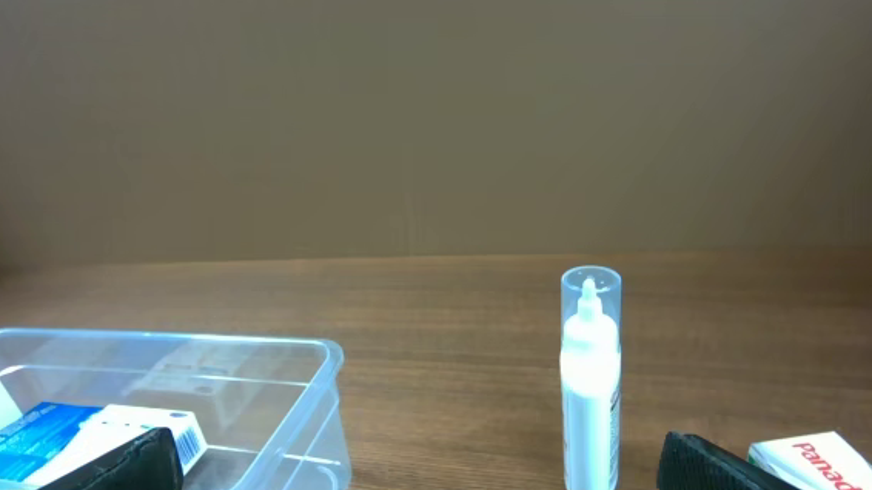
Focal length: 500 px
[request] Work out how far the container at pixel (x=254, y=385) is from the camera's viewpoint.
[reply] Approximately 0.338 meters
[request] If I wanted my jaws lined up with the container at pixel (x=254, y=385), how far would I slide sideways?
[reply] Left by 0.122 meters
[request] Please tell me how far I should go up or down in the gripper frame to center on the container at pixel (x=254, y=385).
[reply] Down by 0.140 meters
